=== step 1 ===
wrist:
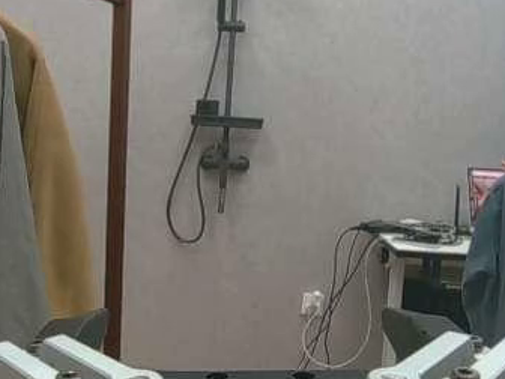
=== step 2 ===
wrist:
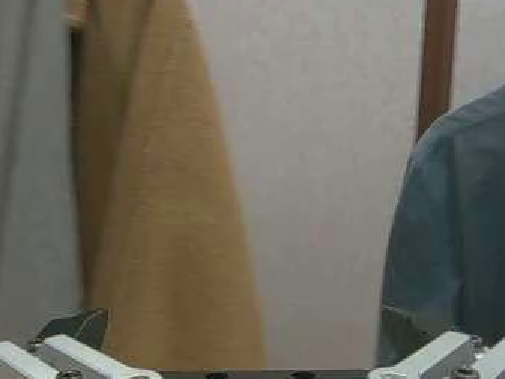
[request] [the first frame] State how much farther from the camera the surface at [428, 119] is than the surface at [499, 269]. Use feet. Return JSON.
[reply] {"estimate_ft": 3.0}
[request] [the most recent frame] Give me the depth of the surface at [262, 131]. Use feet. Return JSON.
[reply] {"estimate_ft": 4.4}
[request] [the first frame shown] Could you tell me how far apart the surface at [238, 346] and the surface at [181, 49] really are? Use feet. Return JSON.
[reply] {"estimate_ft": 4.0}
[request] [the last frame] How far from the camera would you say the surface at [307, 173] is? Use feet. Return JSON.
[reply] {"estimate_ft": 4.2}
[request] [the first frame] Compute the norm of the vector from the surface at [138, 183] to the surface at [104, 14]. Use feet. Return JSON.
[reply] {"estimate_ft": 2.2}
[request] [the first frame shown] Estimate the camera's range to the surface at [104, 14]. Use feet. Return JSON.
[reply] {"estimate_ft": 7.4}
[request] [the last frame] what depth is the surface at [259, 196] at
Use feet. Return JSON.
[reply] {"estimate_ft": 4.4}
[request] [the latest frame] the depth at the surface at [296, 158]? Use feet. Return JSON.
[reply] {"estimate_ft": 4.3}
